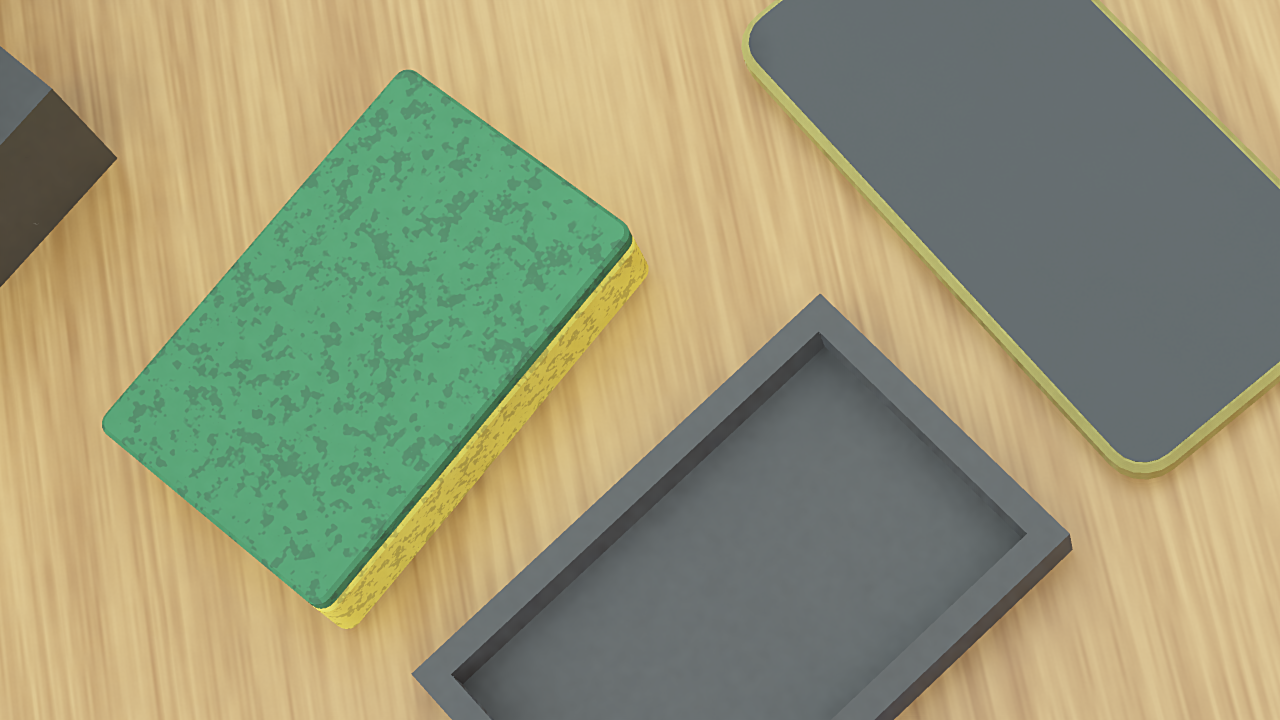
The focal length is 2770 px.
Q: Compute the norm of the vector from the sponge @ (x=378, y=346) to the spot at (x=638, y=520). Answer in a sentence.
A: It's about 0.072 m.
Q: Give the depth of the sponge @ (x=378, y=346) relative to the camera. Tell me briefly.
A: 0.638 m, roughly.
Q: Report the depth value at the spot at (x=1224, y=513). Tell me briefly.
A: Looks like 0.615 m.
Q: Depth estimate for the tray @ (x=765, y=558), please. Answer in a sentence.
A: I'd estimate 0.628 m.
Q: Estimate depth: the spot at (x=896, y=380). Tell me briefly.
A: 0.625 m.
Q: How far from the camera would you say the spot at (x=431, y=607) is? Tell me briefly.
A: Somewhere near 0.643 m.
